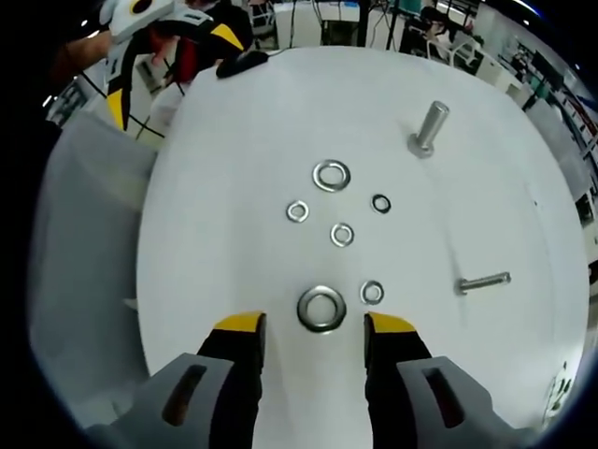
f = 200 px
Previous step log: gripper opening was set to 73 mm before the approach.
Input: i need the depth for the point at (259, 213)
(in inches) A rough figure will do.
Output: 6 inches
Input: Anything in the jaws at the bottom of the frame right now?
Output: No, the jaws are open and not gripping anything.
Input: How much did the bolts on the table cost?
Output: Can't tell from a photo.
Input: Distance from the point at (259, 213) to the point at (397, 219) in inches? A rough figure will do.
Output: 5 inches
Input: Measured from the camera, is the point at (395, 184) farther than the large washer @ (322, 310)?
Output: yes
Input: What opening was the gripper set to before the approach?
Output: 73 mm
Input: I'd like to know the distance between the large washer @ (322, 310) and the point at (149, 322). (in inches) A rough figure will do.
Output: 7 inches
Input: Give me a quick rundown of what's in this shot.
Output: A wrist-camera view of a white table with several metal washers or rings and two bolts on it, the gripper's fingers at the bottom, another gripper at the upper left and a lab-like room behind.
